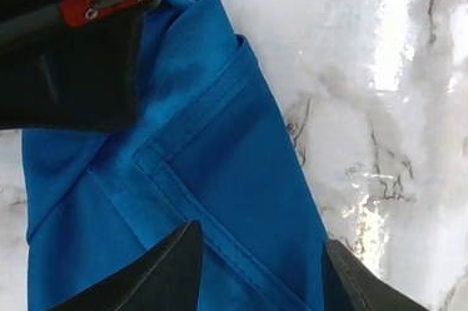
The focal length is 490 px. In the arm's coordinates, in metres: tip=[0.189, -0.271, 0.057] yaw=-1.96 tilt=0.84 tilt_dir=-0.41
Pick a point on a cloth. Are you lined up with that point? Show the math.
Cloth: at (208, 157)
Where the gripper would land if lowered straight down: (258, 239)
Gap right in the image ~ -0.018 m
Gap up in the image ~ 0.030 m
Image right, in the arm's axes = (cos(yaw), sin(yaw)) = (cos(-1.96), sin(-1.96)) = (-0.379, -0.925)
Image up, in the arm's axes = (-sin(yaw), cos(yaw)) = (0.925, -0.379)
Move = gap right * image right + gap up * image up = -0.018 * (-0.379, -0.925) + 0.030 * (0.925, -0.379) = (0.035, 0.005) m
Target = tip + move = (0.189, -0.271) + (0.035, 0.005) = (0.224, -0.266) m
Distance to move = sqrt(0.035**2 + 0.005**2) = 0.035 m
Lined up (within 0.02 m)? 0.035 >= 0.02, so no
